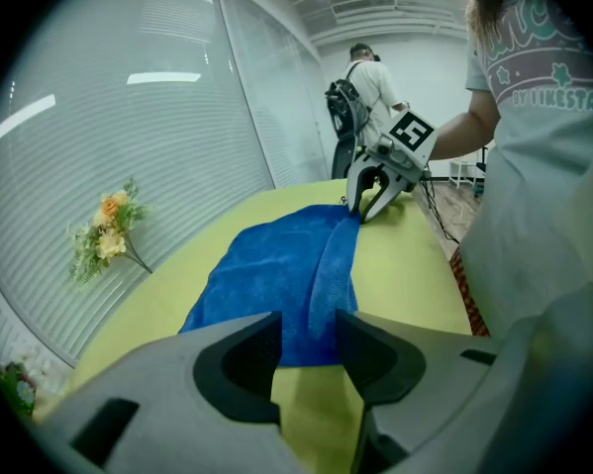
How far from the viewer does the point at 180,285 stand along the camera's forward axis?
23.6 centimetres

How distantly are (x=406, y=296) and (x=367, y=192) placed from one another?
311 millimetres

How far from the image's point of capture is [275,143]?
81.5cm

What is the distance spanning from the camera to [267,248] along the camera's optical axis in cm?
22.7

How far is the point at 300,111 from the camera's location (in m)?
1.086

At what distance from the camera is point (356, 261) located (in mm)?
174

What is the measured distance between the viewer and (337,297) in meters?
0.117

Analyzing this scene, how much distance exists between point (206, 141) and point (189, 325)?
607mm

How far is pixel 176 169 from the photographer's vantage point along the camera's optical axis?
39.0 cm

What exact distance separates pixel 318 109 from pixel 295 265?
203.6cm

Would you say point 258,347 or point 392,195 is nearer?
point 258,347

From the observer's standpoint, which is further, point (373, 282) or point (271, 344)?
point (373, 282)

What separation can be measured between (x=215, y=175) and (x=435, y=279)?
26.49 inches

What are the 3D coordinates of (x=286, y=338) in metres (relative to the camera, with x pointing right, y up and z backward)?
(-0.009, -0.083, -0.108)

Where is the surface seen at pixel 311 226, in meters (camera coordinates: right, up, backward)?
(0.025, 0.019, -0.252)

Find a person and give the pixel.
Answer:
(366, 84)

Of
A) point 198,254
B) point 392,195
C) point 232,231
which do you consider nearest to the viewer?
point 392,195

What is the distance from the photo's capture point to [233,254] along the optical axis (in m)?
0.219
